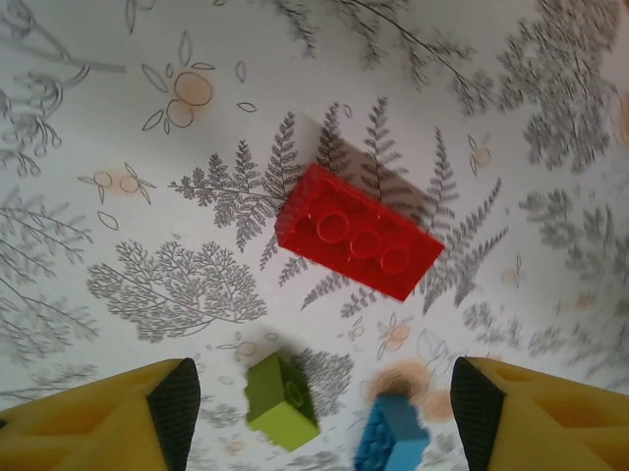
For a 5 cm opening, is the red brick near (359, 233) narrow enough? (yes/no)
Yes
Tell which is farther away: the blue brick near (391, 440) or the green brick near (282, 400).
The blue brick lies farther out.
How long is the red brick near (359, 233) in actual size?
close to 6.6 cm
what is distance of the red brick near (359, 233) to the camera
Approximately 15.1 cm.
